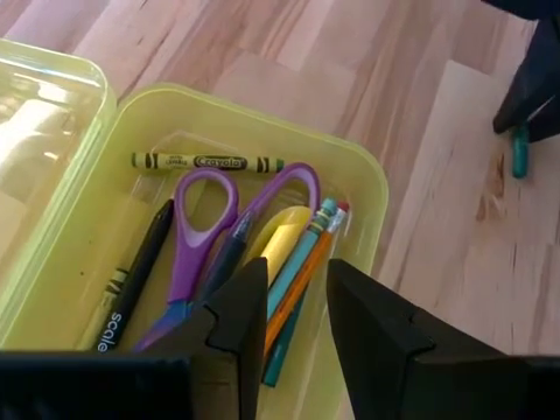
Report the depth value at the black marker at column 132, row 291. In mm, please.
183
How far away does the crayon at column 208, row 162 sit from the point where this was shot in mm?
205
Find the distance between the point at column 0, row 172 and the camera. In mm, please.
204
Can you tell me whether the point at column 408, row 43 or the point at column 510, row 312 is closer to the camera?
point at column 510, row 312
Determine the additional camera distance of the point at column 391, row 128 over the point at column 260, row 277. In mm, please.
147
